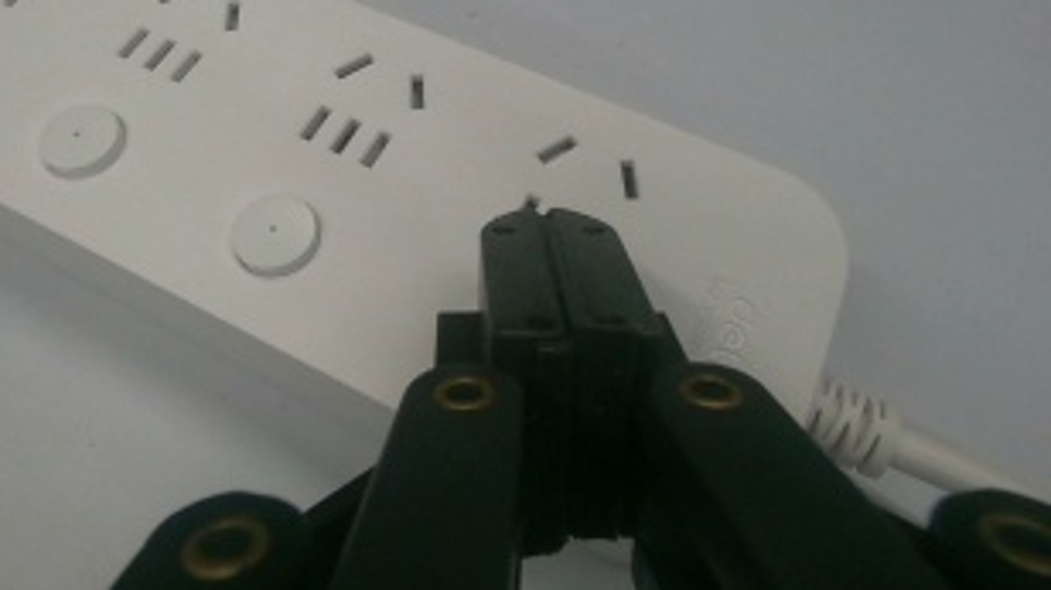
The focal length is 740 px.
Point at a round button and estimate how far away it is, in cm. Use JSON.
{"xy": [274, 230], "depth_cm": 12.2}
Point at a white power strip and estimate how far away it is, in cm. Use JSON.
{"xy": [243, 148], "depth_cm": 13.1}
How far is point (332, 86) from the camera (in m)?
0.14
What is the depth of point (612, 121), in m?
0.13
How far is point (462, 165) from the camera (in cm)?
12.9
